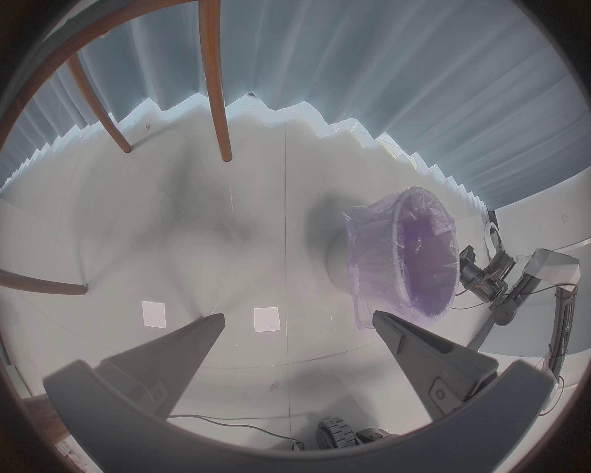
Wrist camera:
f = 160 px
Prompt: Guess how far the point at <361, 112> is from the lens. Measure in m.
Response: It's about 0.501 m away.

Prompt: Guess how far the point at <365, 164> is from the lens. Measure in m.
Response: It's about 0.544 m away.

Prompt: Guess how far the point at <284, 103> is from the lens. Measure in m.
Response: It's about 0.424 m away.

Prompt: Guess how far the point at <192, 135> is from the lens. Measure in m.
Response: It's about 0.378 m away.

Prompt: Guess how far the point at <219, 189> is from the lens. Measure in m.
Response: It's about 0.375 m away.

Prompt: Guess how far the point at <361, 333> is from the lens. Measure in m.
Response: It's about 0.404 m away.

